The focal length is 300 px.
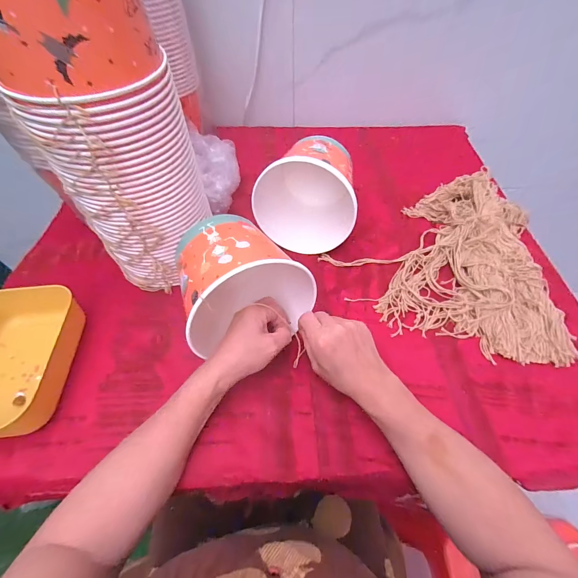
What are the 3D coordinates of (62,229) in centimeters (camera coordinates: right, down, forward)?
(-41.8, -11.0, 55.3)

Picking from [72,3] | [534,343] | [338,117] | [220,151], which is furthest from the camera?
[338,117]

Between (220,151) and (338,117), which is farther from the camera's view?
(338,117)

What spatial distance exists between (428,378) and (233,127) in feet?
2.347

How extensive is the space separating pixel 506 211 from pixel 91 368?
0.723 m

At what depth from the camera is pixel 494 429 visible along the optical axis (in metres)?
0.362

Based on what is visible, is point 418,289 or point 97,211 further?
point 418,289

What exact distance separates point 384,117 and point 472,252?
500 mm

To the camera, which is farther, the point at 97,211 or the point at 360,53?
the point at 360,53

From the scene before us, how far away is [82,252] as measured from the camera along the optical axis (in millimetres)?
530

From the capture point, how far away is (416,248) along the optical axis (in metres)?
0.531

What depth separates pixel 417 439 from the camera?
0.307m

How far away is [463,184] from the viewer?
0.573m

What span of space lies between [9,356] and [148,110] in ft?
1.242

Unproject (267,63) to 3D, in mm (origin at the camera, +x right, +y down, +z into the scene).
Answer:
(-51, -528, 699)

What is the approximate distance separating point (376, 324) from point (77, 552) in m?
0.399

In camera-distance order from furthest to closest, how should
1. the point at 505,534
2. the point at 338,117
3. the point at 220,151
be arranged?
the point at 338,117 > the point at 220,151 > the point at 505,534

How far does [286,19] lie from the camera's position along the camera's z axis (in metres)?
0.643

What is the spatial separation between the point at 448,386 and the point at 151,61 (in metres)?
0.504

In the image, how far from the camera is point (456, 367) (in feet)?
1.339

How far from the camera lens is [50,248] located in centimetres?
53.1

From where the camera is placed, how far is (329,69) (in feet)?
2.358

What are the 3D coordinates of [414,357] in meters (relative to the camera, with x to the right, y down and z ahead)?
(0.174, 0.095, 0.415)
